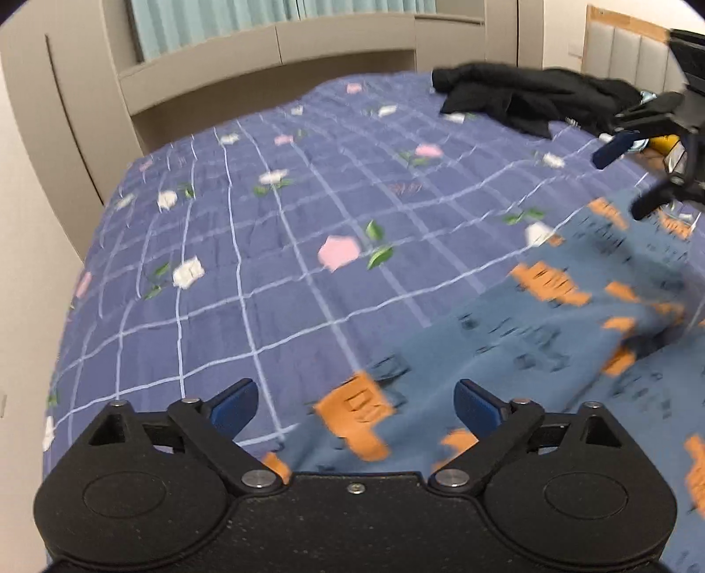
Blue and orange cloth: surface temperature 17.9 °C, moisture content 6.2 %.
(1) Let me know the depth of the purple checked bedspread at pixel (265, 265).
Solution: 32.9 cm, roughly.
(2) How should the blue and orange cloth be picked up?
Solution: Pinch an edge or a raised fold of the cloth and lift it gently, without catching the cover beneath.
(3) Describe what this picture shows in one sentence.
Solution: A black gripper with blue pads is in front of a bed with a purple-blue checked, floral cover, with a blue and orange patterned cloth spread across it and a dark bundle of fabric near the far side.
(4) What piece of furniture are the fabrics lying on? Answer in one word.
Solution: Bed
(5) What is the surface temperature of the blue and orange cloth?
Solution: The surface temperature of the blue and orange cloth is 17.9 °C.
